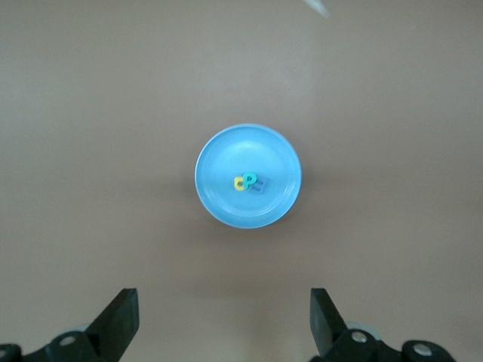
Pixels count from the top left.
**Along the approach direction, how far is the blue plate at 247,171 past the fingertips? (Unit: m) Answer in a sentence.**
For the fingertips to be even with the blue plate at 247,171, the arm must advance 0.403 m.

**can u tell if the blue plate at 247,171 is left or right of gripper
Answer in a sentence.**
To bring the tool in line with the blue plate at 247,171, nudge it right.

